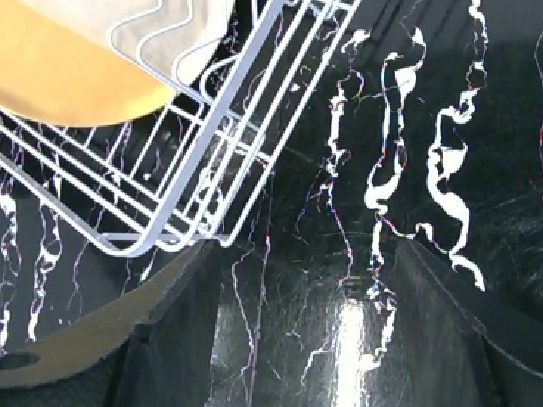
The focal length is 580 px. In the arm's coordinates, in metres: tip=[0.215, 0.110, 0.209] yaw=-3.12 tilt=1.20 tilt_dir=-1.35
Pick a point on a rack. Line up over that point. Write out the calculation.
Rack: pixel (174, 179)
Spot straight below the gripper: (469, 303)
Error right in the image: about -0.112 m
Error up in the image: about 0.055 m
Image right, in the arm's axes = (cos(yaw), sin(yaw)) = (cos(-3.12), sin(-3.12)) = (-1.000, -0.022)
Image up, in the arm's axes = (-sin(yaw), cos(yaw)) = (0.022, -1.000)
Move = error right * image right + error up * image up = -0.112 * (-1.000, -0.022) + 0.055 * (0.022, -1.000) = (0.113, -0.053) m
Target = tip + move = (0.215, 0.110) + (0.113, -0.053) = (0.328, 0.057) m
Distance to move = sqrt(0.113^2 + (-0.053)^2) = 0.125 m
Lined up before the move (within 0.02 m)? 0.125 >= 0.02, so no
